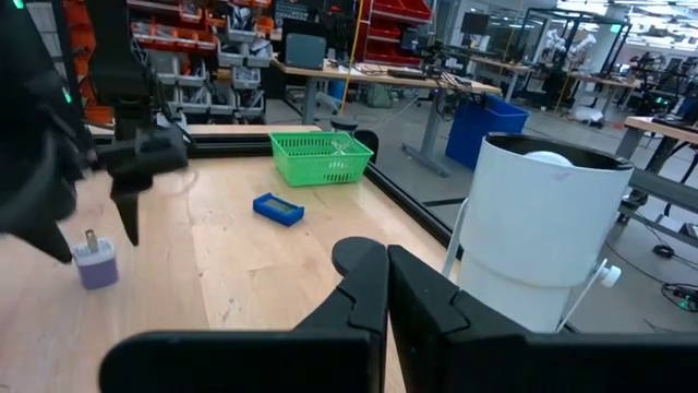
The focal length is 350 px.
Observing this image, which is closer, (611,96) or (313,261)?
(313,261)

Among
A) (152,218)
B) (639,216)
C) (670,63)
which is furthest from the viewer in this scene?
(670,63)

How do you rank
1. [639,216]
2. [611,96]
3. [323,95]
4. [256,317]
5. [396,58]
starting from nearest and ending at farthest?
[256,317]
[639,216]
[323,95]
[396,58]
[611,96]

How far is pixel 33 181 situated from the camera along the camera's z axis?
0.670ft

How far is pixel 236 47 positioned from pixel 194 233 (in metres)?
1.857

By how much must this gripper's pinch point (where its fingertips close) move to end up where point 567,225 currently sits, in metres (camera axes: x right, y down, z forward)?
(0.138, 0.000, 0.133)

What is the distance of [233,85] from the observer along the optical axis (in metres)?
2.065

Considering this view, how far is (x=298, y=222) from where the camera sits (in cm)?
47.6

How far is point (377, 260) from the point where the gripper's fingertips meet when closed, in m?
0.019

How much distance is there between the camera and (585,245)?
251 millimetres

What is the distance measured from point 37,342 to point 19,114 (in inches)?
6.81

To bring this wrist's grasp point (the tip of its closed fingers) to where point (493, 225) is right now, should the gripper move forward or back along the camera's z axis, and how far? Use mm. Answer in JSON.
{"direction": "forward", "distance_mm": 153}

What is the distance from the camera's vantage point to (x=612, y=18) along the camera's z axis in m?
4.276

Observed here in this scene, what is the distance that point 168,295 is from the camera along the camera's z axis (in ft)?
1.080

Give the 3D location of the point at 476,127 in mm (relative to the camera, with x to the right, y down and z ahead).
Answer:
(1043, -595, 2958)

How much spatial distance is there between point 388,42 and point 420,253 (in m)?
3.813

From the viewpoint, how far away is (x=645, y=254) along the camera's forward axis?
2203 mm

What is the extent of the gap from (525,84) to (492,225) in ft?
17.301

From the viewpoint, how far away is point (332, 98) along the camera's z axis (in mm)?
3584

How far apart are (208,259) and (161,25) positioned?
1958 millimetres

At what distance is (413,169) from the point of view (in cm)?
289.7

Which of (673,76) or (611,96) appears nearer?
(673,76)

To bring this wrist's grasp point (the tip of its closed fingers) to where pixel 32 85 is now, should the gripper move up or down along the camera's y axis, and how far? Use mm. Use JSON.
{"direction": "up", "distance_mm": 89}

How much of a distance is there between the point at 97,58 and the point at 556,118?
536.5 cm

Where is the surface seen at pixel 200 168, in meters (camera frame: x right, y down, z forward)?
(-0.246, -0.048, 0.573)

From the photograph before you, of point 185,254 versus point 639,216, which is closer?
point 185,254

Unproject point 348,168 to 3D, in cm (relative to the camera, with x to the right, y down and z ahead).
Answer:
(-0.5, -4.9, 58.8)
